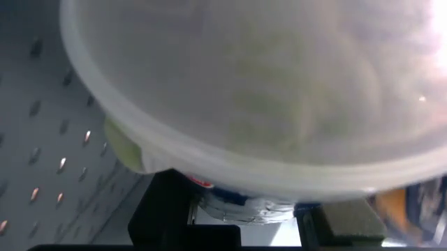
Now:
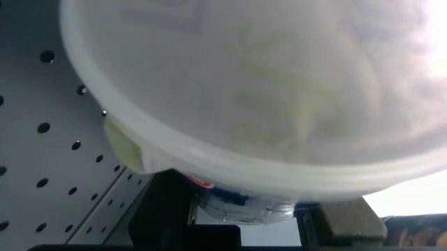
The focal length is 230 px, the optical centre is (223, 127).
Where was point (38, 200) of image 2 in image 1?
[81, 153]
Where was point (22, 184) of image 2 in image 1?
[73, 138]
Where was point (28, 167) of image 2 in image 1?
[78, 126]
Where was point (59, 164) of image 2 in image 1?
[96, 128]
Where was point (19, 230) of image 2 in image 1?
[69, 173]
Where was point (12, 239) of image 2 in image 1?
[64, 179]
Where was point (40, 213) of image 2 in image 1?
[82, 164]
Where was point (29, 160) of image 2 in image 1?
[79, 121]
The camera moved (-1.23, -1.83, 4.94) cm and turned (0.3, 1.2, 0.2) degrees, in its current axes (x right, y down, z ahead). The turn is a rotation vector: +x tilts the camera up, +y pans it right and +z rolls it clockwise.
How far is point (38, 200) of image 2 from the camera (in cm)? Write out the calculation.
Same point in image 1: (81, 153)
Lens distortion: small
Corrected for the turn = (81, 153) rotated by (-0.3, -1.2, -0.2) degrees = (74, 155)
Shift in y = 155 - 200 = -45 px
Pixels from centre = 155 - 127 = 28 px
Depth = (focal length * move down - pixels from centre * move ahead) / shift = (230 * (-1.83) - 28 * 4.94) / (-45) = (-420.9 - 138.32) / (-45) = -559.22 / (-45) = 12.4 cm
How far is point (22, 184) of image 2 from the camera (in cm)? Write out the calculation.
Same point in image 1: (73, 138)
Lens distortion: small
Corrected for the turn = (73, 138) rotated by (-0.3, -1.2, -0.2) degrees = (66, 140)
Shift in x = 66 - 22 = 44 px
Pixels from centre = 66 - 223 = -157 px
Depth = (focal length * move right - pixels from centre * move ahead) / shift = (230 * (-1.23) - (-157) * 4.94) / 44 = (-282.9 - (-775.58)) / 44 = 492.68 / 44 = 11.2 cm
